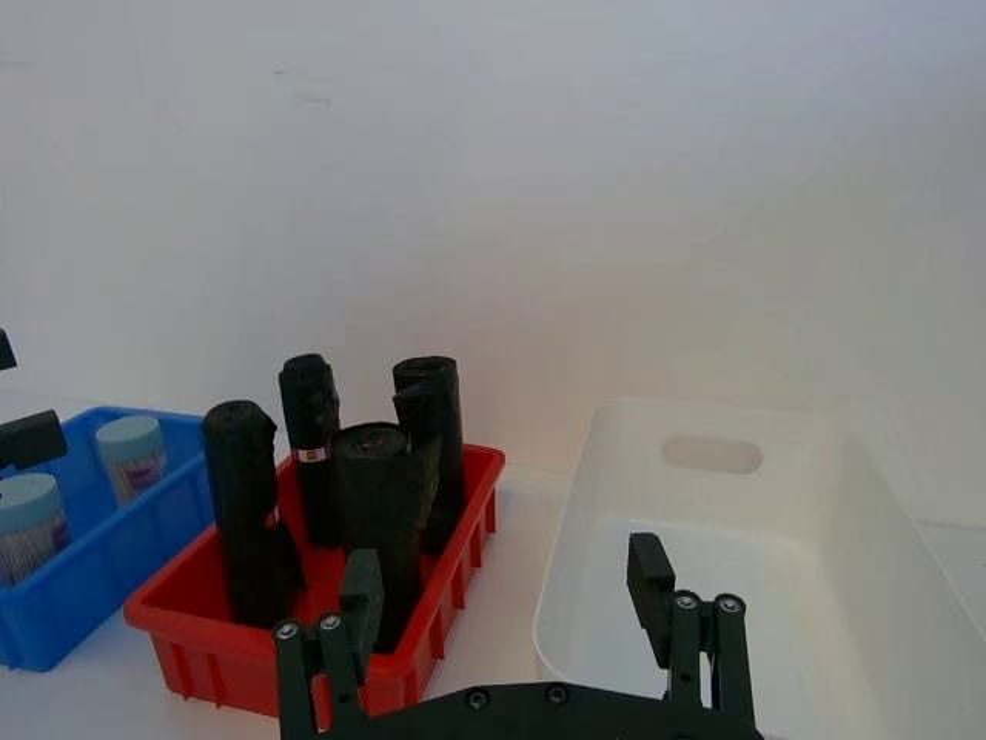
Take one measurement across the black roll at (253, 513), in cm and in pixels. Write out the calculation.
Real span ≈ 3.7 cm
Endpoints: (215, 521), (276, 509)
Span in pixels = √((276 − 215)² + (521 − 509)²) = 62 px
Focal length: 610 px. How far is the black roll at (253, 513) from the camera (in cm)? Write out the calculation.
Distance from the camera = focal length × real span ÷ span in pixels = 610 × 3.7 ÷ 62 = 36.4 cm
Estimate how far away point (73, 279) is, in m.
0.707
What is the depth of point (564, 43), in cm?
47.0
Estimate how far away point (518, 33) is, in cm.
47.7
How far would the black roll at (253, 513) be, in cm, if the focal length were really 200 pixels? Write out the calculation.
Distance from the camera = focal length × real span ÷ span in pixels = 200 × 3.7 ÷ 62 = 11.9 cm
